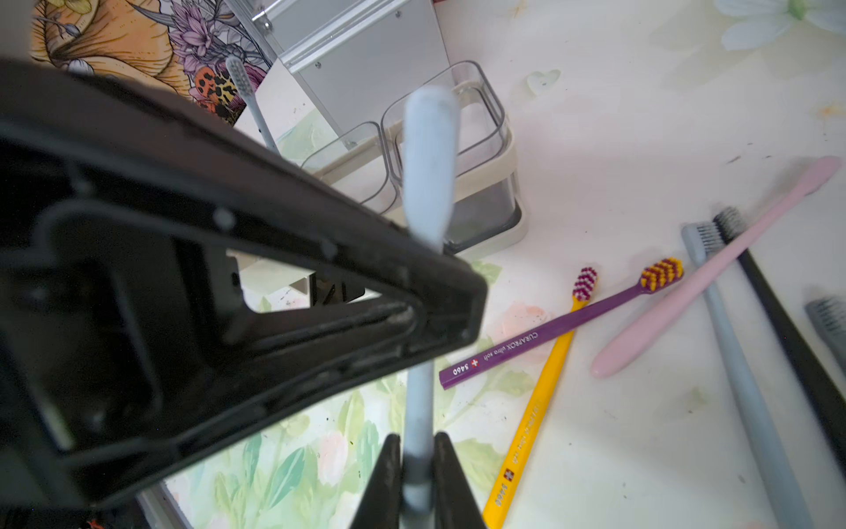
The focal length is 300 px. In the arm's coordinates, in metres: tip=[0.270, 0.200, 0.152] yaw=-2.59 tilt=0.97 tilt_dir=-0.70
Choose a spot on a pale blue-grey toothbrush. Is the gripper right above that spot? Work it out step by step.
Pale blue-grey toothbrush: pixel (416, 411)
Where the gripper would land: (499, 436)
Error right in the picture ≈ 0.007 m, ignoring height (the point only appears left of the landing spot because of the viewpoint)
Error up in the picture ≈ 0.008 m
Picture right, in the arm's axes = (cos(yaw), sin(yaw)) = (cos(-2.59), sin(-2.59)) = (-0.852, -0.524)
Picture up, in the arm's axes = (-sin(yaw), cos(yaw)) = (0.524, -0.852)
Move = error right · picture right + error up · picture up = 0.007 · (-0.852, -0.524) + 0.008 · (0.524, -0.852) = (-0.002, -0.010) m
New position = tip + move = (0.270, 0.200) + (-0.002, -0.010) = (0.268, 0.190) m
Distance to move = √((-0.002)² + (-0.010)²) = 0.010 m
Lined up (within 0.02 m)? 0.010 < 0.02, so yes
